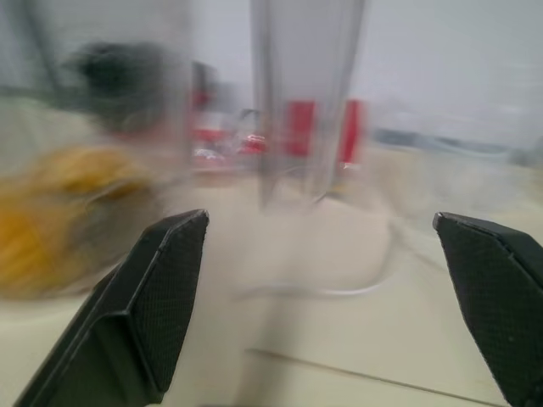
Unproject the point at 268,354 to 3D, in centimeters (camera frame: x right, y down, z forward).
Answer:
(0.0, 10.2, 22.5)

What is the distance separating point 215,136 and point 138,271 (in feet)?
1.384

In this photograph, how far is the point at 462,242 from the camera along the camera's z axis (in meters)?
0.086

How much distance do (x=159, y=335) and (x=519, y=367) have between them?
71 millimetres

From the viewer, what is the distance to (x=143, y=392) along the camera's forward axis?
6.5 centimetres

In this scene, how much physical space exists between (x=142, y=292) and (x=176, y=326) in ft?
0.060

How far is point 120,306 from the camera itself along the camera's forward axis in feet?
0.185

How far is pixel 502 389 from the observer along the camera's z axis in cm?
7.0

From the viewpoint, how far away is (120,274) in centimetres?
6.3

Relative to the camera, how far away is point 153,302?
0.064 m

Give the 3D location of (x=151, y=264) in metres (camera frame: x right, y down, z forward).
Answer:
(-0.023, 0.012, 0.065)

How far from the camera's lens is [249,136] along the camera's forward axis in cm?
45.8

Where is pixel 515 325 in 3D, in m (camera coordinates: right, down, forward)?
(0.049, 0.024, 0.066)

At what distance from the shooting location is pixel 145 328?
2.39 inches

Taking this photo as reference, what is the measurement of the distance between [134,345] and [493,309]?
0.075 metres

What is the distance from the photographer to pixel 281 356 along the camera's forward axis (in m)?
0.225
